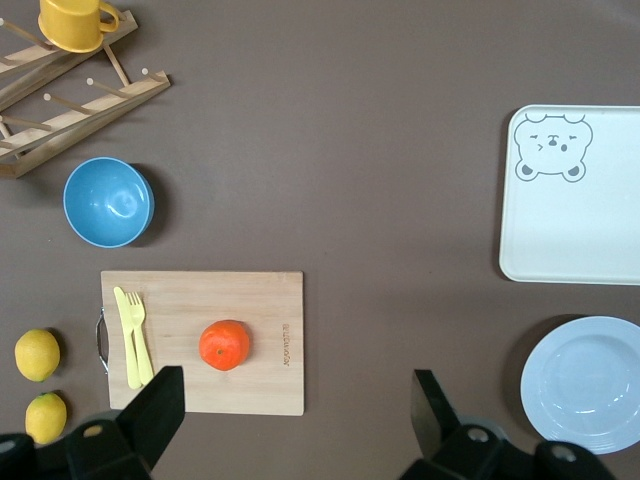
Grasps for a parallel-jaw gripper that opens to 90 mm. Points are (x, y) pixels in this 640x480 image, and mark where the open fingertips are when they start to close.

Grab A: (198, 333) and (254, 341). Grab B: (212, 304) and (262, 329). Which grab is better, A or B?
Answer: A

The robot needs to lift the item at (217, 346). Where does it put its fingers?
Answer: [[203, 325], [248, 362]]

